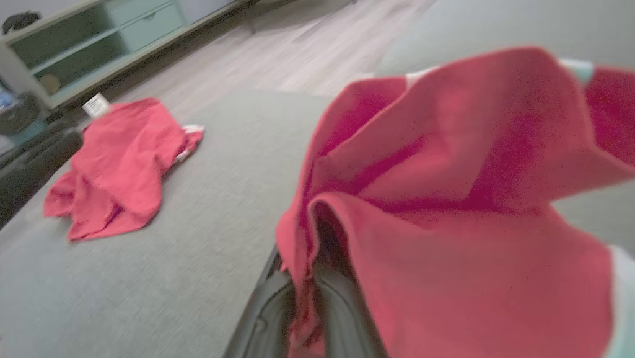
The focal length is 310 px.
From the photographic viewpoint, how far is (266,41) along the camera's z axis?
2006mm

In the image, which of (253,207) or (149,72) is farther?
(149,72)

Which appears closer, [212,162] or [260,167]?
[260,167]

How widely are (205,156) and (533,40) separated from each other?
1.656ft

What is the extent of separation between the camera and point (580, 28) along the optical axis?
0.46m

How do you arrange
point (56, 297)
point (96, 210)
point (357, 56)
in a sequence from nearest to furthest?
point (56, 297)
point (96, 210)
point (357, 56)

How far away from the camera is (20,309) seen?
0.30 meters

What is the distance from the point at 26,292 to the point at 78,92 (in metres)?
1.83

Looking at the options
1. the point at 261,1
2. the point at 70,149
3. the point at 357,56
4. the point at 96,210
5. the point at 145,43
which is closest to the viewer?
the point at 70,149

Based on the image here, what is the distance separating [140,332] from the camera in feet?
0.75

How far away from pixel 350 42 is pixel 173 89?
103.2 centimetres

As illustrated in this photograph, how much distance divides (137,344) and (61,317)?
11.7 cm

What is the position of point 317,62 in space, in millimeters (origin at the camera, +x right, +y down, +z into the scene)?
(-1, -571, 1562)

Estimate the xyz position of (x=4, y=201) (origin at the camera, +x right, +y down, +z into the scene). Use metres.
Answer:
(-0.150, 0.010, 0.134)

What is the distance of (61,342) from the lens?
249 millimetres

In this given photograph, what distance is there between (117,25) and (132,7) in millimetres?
148

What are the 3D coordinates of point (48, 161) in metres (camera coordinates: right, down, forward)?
(-0.150, -0.010, 0.161)

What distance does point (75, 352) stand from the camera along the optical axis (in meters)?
0.24

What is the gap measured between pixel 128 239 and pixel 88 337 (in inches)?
3.99

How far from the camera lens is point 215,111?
51.7 cm

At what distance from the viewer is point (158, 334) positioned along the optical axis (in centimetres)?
22.4

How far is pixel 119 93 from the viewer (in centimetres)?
197.0

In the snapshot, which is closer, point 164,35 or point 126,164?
point 126,164
